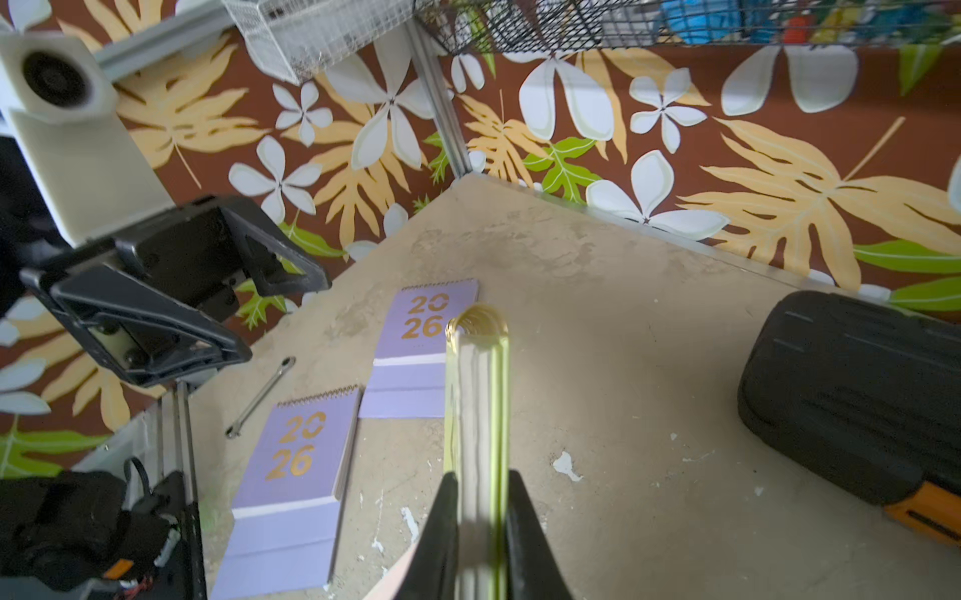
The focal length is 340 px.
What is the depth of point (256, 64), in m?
0.545
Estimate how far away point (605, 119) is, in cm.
49.8
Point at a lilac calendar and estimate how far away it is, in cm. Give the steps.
Location: (405, 386)
Edges: (399, 417), (438, 283)
Size in the image = sqrt((438 - 399)**2 + (417 - 283)**2) = 140 px
True size ~ 21.1 cm
Depth = focal length * true size / size in the image = 340 * 21.1 / 140 = 51.2 cm
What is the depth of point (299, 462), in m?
0.439
